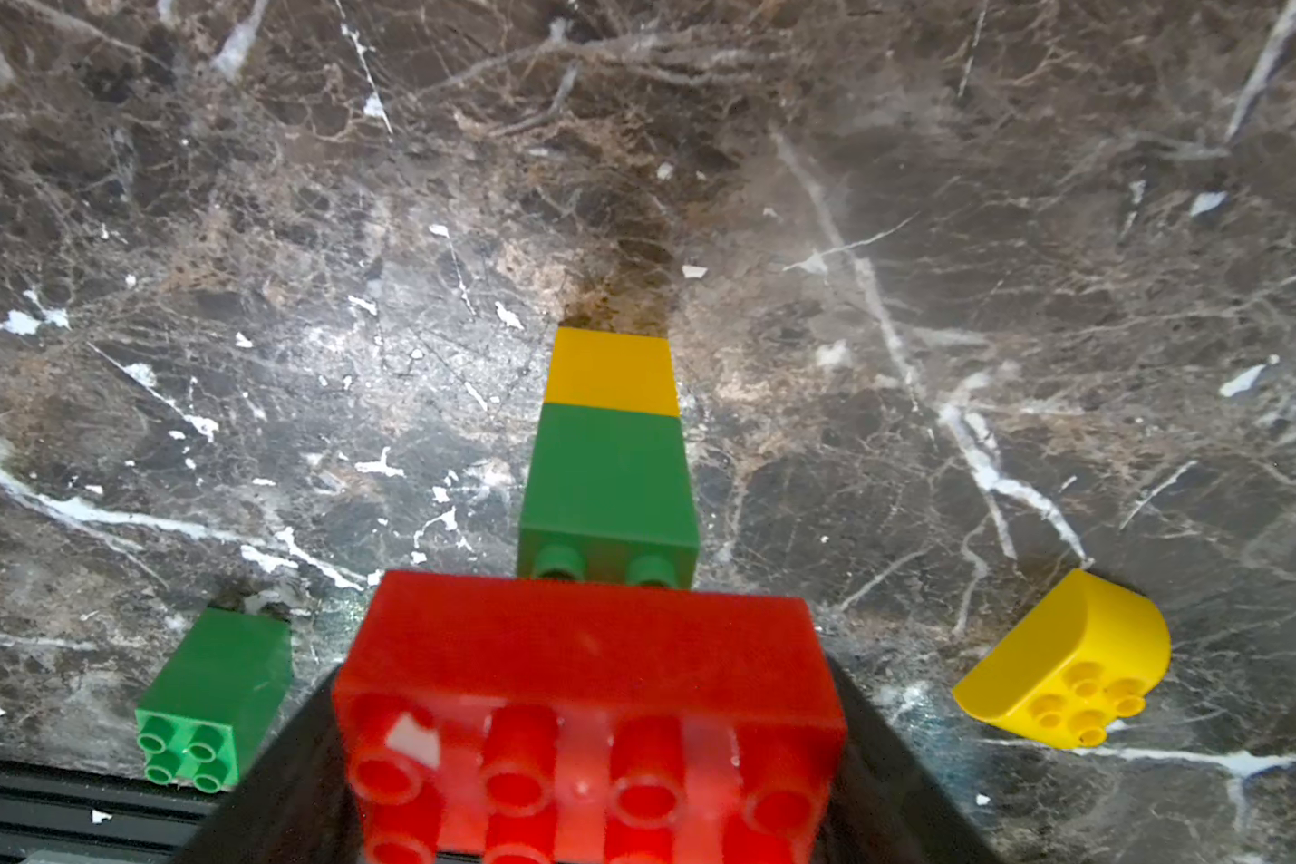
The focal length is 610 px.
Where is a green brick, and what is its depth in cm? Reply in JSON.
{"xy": [608, 509], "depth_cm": 11.0}
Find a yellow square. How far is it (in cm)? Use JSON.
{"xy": [608, 368], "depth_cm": 15.3}
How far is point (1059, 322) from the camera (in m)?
0.164
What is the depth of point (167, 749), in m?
0.201
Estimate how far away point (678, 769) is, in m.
0.071
